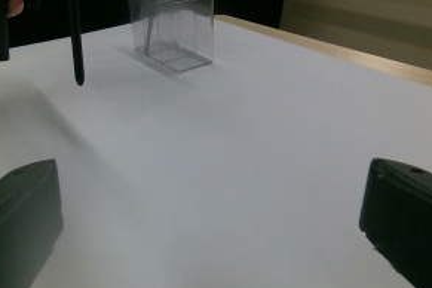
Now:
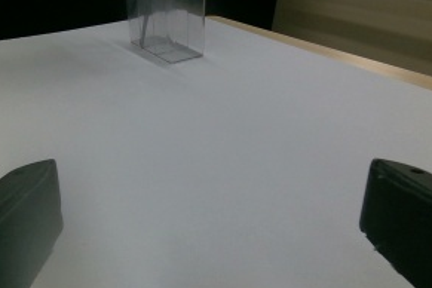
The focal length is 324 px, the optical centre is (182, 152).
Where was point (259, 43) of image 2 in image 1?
[271, 46]
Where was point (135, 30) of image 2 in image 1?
[140, 35]
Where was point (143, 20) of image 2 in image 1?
[147, 24]
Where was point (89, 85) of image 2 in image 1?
[92, 99]
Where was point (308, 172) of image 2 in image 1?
[335, 202]
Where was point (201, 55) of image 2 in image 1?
[210, 62]
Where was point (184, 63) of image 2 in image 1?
[192, 70]
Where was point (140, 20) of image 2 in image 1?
[144, 24]
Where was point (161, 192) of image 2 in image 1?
[171, 229]
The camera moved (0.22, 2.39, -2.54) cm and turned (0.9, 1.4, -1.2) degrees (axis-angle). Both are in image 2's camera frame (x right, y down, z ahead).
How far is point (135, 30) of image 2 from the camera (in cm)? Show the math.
Same point in image 1: (140, 35)
Lens distortion: small
Without the rotation = (140, 35) rotated by (-0.9, -1.4, 1.2) degrees = (135, 39)
Parallax in y = 39 - 30 = 9 px, too small to triangulate
Depth by eye ≈ 48.5 cm
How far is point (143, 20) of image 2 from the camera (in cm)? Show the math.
Same point in image 1: (147, 24)
Lens distortion: small
Without the rotation = (147, 24) rotated by (-0.9, -1.4, 1.2) degrees = (142, 29)
Parallax in y = 29 - 20 = 9 px, too small to triangulate
Depth by eye ≈ 45.7 cm
